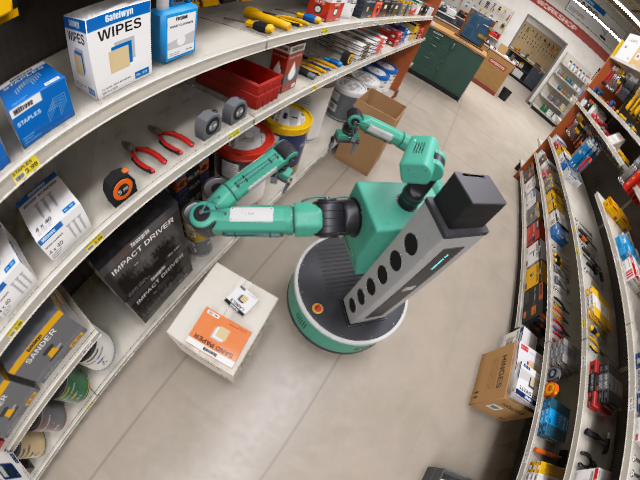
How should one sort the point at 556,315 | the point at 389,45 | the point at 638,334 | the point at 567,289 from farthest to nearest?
the point at 389,45, the point at 567,289, the point at 556,315, the point at 638,334

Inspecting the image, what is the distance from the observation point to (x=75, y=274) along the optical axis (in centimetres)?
100.4

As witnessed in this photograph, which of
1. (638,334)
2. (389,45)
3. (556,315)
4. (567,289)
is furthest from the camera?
(389,45)

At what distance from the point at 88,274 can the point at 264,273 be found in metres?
0.93

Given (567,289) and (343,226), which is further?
(567,289)

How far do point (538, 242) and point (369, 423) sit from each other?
1918 mm

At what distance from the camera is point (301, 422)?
46.75 inches

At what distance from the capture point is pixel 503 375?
1291 millimetres

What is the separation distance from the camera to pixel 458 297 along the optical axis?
1.82 m

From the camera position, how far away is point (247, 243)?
1634mm

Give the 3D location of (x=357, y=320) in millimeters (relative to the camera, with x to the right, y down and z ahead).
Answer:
(157, 337, 1194)

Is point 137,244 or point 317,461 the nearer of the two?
point 137,244

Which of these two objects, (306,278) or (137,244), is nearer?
(137,244)

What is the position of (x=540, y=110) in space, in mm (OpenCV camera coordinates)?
(5850, -3436, 5742)

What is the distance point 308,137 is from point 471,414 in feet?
6.82

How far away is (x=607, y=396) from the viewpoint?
694mm

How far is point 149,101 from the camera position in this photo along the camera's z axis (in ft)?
2.67

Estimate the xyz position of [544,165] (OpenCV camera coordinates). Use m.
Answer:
(2.349, -0.779, 2.388)

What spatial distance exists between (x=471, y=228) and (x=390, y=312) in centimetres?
71.9

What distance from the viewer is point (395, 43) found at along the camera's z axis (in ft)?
5.84

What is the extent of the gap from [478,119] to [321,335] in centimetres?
412.9

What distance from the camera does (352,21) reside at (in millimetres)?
999

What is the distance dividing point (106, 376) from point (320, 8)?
167.2 cm
